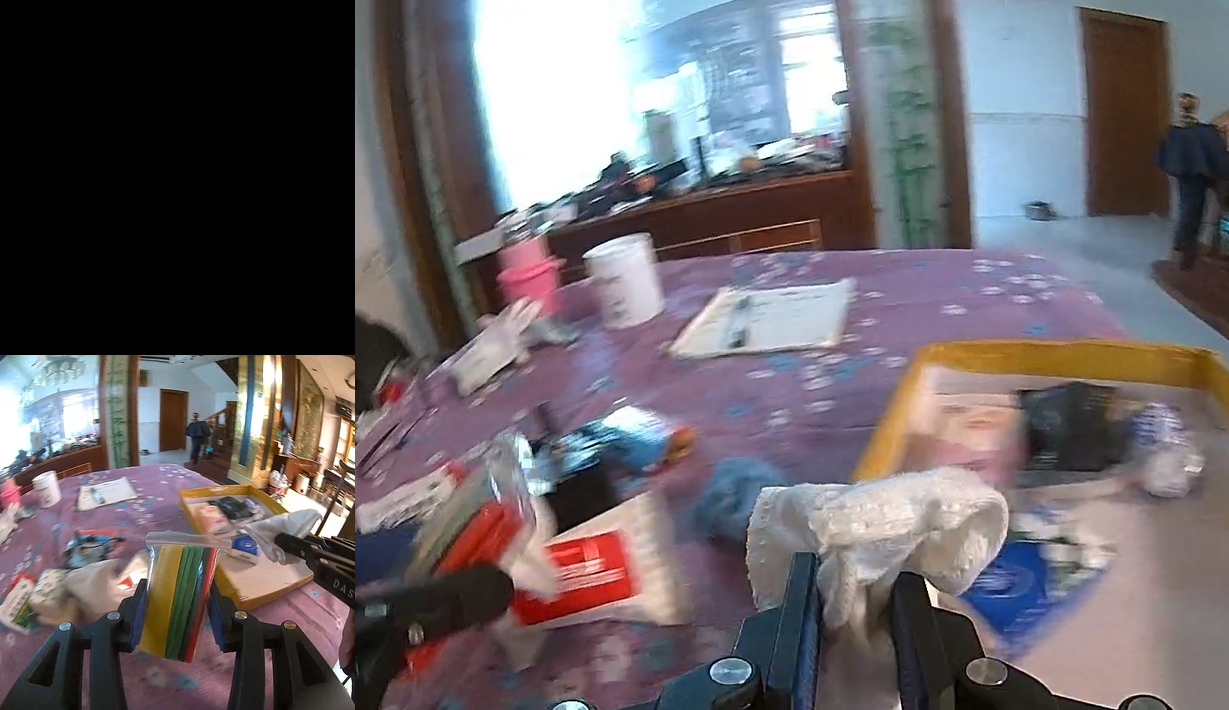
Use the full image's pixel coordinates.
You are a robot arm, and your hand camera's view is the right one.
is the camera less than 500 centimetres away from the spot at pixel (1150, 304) Yes.
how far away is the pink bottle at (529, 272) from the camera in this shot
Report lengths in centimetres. 67.8 centimetres.
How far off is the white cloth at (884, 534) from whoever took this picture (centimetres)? 11.3 centimetres.
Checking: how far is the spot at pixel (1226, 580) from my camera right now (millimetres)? 174 millimetres.
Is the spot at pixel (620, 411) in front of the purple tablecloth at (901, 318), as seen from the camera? Yes.
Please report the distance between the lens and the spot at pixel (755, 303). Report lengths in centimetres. 65.5 centimetres.
